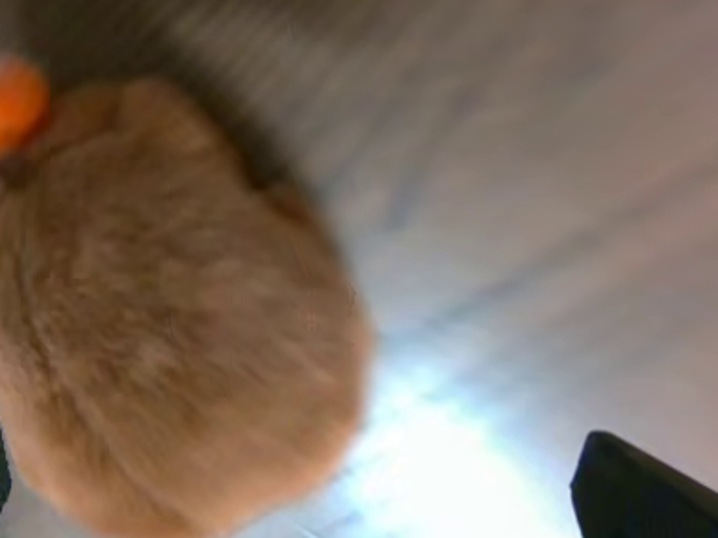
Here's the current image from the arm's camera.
Input: Estimate depth: the spot at pixel (587, 295). Give it in cm.
Output: 20.5 cm
Input: Estimate depth: the spot at pixel (548, 520). Give it in cm.
Output: 23.2 cm
Input: Estimate depth: the spot at pixel (383, 10). Give it in cm.
Output: 16.8 cm
Input: Estimate depth: the spot at pixel (568, 212). Give it in cm.
Output: 19.5 cm
